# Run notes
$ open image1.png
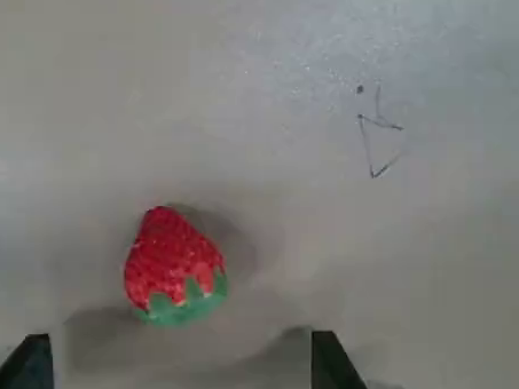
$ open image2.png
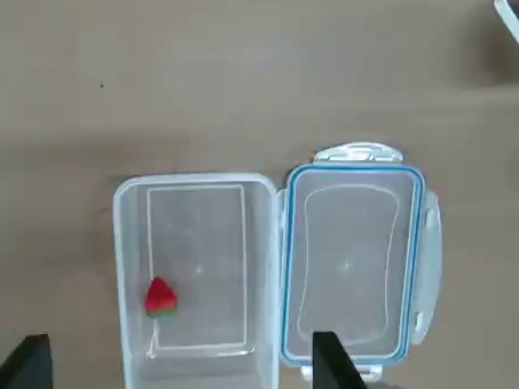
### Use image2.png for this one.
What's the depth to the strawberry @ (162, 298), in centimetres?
41.2 cm

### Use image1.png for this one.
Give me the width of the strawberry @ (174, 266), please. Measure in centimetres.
3.2 cm

